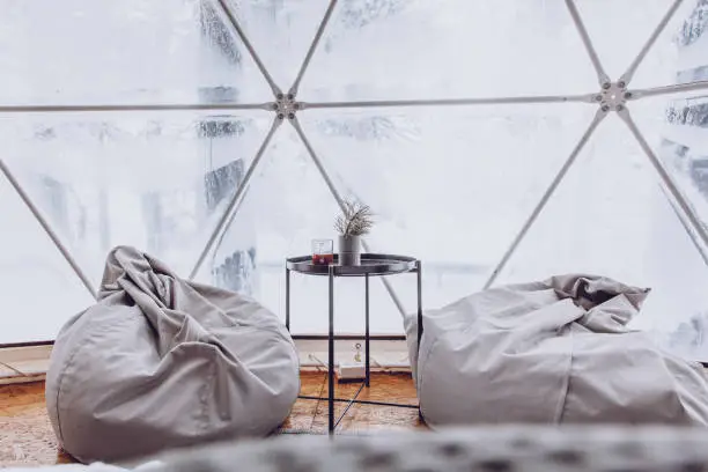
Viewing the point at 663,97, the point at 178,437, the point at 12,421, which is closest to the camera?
the point at 178,437

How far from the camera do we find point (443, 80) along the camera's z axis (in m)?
3.39

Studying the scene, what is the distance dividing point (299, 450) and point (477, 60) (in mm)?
3387

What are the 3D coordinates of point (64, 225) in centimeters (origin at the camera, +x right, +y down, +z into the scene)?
(-187, -7, 352)

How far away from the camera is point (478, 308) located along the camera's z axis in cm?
246

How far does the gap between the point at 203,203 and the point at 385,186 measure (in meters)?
1.20

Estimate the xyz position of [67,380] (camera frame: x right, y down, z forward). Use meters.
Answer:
(-0.99, 0.50, 1.89)

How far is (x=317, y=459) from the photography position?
0.30 metres

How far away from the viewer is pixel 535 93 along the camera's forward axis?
3334 millimetres

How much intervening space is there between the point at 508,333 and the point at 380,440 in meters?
1.94

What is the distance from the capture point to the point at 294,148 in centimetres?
349

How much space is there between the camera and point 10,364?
3.22 meters

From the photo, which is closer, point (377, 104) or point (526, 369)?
point (526, 369)

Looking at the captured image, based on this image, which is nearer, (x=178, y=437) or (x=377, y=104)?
(x=178, y=437)

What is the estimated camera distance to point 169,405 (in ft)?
6.19

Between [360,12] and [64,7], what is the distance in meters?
1.81

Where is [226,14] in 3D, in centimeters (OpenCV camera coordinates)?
(-76, -132, 327)

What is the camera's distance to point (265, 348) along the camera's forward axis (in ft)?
7.66

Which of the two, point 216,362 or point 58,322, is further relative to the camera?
point 58,322

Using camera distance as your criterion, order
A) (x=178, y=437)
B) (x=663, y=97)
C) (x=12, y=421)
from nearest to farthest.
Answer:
(x=178, y=437), (x=12, y=421), (x=663, y=97)

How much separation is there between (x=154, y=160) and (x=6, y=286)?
1.24 m

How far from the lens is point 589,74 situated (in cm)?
323

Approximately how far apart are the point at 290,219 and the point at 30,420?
71.5 inches
